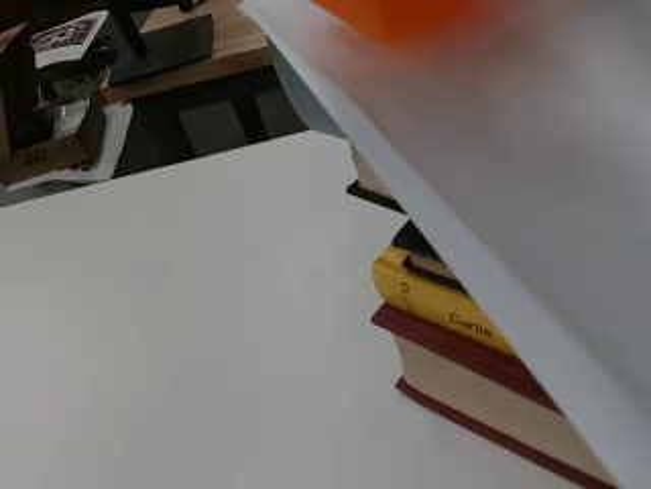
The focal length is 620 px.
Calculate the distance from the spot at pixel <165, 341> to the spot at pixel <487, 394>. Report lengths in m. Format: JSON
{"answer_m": 0.182}
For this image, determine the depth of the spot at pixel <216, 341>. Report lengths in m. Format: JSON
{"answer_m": 0.330}
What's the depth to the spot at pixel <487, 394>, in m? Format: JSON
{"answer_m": 0.235}
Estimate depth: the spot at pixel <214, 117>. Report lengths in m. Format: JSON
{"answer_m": 1.874}
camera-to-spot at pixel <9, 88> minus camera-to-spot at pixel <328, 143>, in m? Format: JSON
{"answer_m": 0.787}
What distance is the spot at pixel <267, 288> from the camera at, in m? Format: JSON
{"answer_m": 0.350}
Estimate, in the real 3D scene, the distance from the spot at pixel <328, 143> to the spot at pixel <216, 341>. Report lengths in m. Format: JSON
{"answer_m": 0.182}
